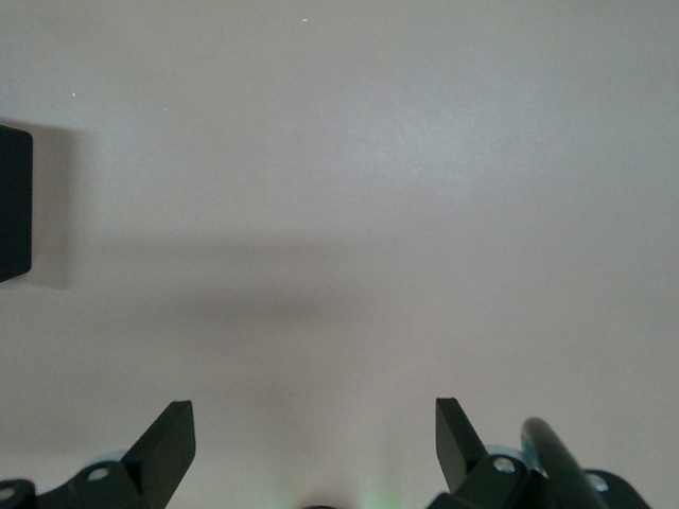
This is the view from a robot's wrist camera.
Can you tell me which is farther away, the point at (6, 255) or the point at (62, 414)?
The point at (62, 414).

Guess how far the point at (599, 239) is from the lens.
0.612m.

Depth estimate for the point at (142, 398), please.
0.697m.

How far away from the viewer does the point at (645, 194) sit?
0.597m.

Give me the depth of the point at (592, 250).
0.615m.

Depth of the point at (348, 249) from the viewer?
0.634m.

